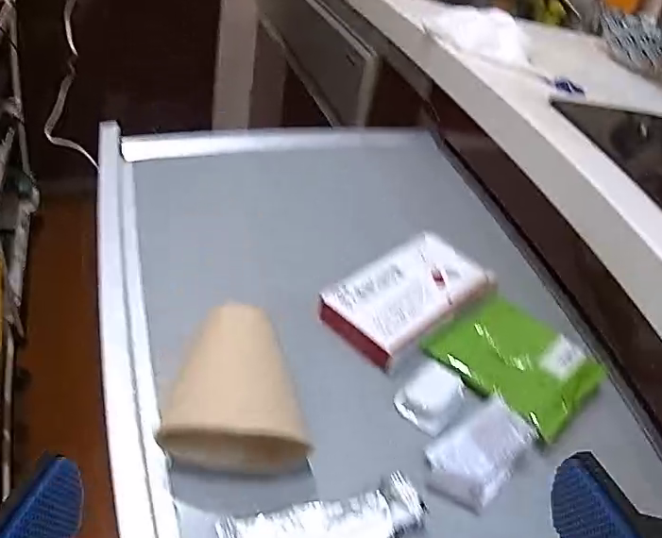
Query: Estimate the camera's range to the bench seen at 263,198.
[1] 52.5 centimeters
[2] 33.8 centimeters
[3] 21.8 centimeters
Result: 1
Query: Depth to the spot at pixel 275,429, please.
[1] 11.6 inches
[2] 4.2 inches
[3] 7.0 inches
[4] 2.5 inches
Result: 1
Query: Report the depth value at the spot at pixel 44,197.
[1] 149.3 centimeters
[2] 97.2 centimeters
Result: 1
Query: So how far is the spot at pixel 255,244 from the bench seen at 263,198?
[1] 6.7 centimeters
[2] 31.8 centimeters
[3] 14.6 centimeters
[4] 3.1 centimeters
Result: 1
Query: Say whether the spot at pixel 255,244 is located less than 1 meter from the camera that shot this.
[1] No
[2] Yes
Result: 2
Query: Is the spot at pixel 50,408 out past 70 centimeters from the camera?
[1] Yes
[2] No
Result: 1
